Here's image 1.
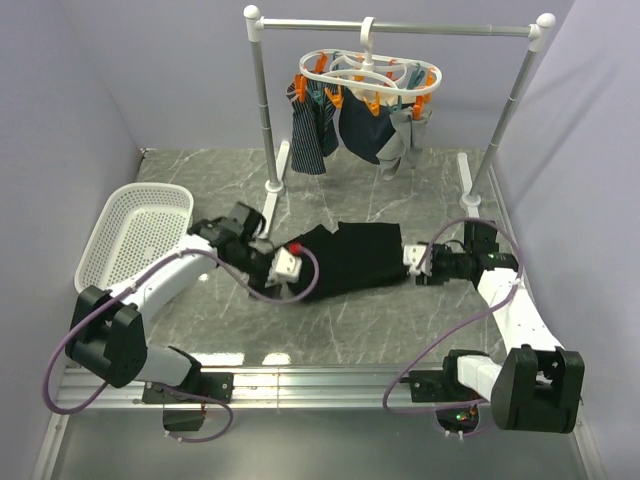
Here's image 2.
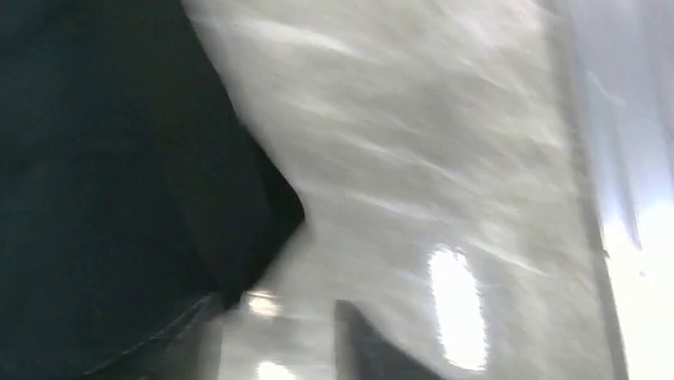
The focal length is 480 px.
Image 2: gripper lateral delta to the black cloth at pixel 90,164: left: 4.4 inches
